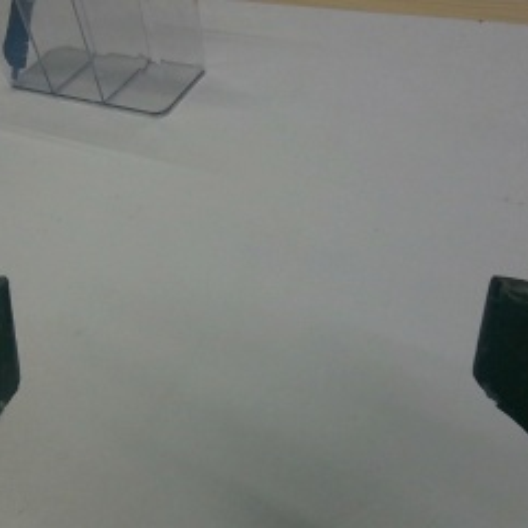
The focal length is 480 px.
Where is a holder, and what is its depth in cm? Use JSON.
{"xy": [113, 60], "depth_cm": 26.9}
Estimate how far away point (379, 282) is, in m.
0.19
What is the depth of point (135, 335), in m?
0.19
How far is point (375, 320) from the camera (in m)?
0.18
